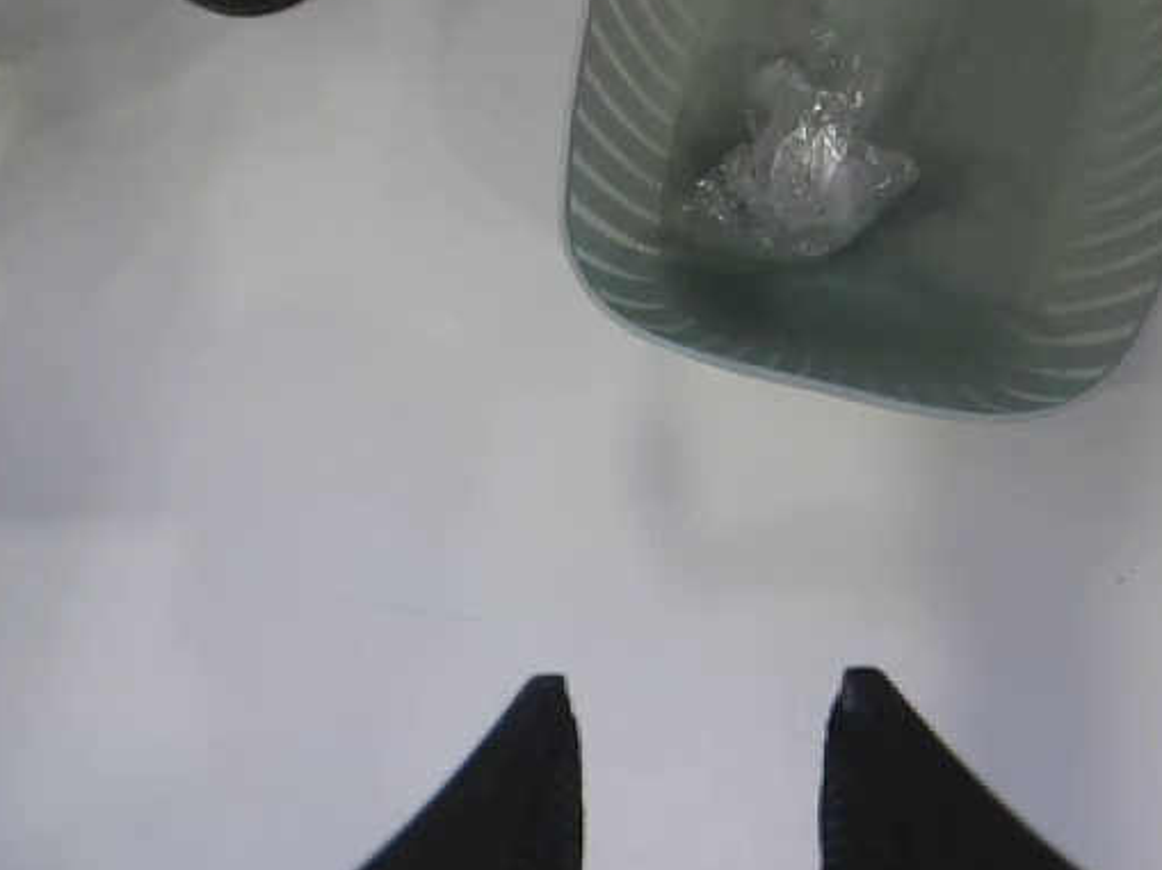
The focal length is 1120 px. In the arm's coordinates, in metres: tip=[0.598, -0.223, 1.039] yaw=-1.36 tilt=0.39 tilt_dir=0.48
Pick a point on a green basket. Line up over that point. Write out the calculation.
Green basket: at (884, 307)
Spot straight below the gripper: (761, 505)
Offset right in the image ≈ 0.040 m
Offset up in the image ≈ 0.063 m
Image right, in the arm's axes = (cos(yaw), sin(yaw)) = (cos(-1.36), sin(-1.36)) = (0.209, -0.978)
Image up, in the arm's axes = (-sin(yaw), cos(yaw)) = (0.978, 0.209)
Move = offset right × image right + offset up × image up = 0.040 × (0.209, -0.978) + 0.063 × (0.978, 0.209) = (0.070, -0.026) m
Target = tip + move = (0.598, -0.223) + (0.070, -0.026) = (0.668, -0.249) m
Distance to move = √(0.070² + (-0.026)²) = 0.075 m
Lined up already (within 0.02 m)? 0.075 ≥ 0.02, so no
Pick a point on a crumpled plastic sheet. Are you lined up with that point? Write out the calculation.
Crumpled plastic sheet: at (797, 167)
Spot straight below the gripper: (761, 505)
Offset right in the image ≈ 0.013 m
Offset up in the image ≈ 0.102 m
Image right, in the arm's axes = (cos(yaw), sin(yaw)) = (cos(-1.36), sin(-1.36)) = (0.209, -0.978)
Image up, in the arm's axes = (-sin(yaw), cos(yaw)) = (0.978, 0.209)
Move = offset right × image right + offset up × image up = 0.013 × (0.209, -0.978) + 0.102 × (0.978, 0.209) = (0.102, 0.009) m
Target = tip + move = (0.598, -0.223) + (0.102, 0.009) = (0.700, -0.214) m
Distance to move = √(0.102² + 0.009²) = 0.102 m
Lined up (within 0.02 m)? 0.102 ≥ 0.02, so no
